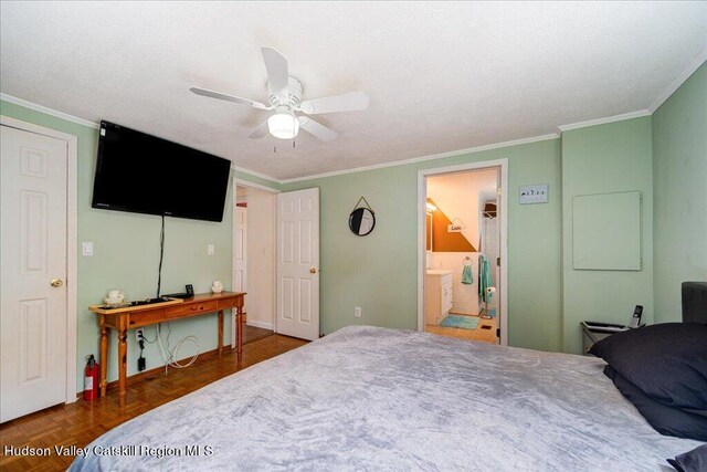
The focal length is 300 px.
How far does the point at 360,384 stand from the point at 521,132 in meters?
2.63

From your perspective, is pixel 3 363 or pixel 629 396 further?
pixel 3 363

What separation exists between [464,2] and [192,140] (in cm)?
266

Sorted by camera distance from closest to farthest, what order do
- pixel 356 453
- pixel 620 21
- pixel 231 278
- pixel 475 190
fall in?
1. pixel 356 453
2. pixel 620 21
3. pixel 231 278
4. pixel 475 190

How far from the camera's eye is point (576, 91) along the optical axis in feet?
6.61

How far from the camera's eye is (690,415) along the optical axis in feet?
3.15

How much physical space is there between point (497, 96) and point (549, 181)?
3.99ft

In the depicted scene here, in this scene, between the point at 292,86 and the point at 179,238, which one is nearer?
the point at 292,86

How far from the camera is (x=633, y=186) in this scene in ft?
7.83

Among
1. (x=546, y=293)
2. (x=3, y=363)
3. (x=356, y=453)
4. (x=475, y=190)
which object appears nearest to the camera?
(x=356, y=453)

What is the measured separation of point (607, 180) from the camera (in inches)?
97.3

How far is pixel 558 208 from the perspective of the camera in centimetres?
277

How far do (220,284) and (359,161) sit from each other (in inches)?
85.6

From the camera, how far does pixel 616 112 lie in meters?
2.33

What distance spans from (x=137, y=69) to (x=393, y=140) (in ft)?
6.72

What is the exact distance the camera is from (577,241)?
101 inches

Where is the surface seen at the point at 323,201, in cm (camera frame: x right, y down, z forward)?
(-43, -48, 420)

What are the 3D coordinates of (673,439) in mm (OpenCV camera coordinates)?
(986, 626, 917)

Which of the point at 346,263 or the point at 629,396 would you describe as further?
the point at 346,263

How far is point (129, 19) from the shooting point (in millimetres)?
1390

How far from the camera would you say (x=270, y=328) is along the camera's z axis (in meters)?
4.65

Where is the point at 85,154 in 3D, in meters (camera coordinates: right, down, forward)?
(-2.28, -0.69, 2.53)

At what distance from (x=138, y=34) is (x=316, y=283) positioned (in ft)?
10.2
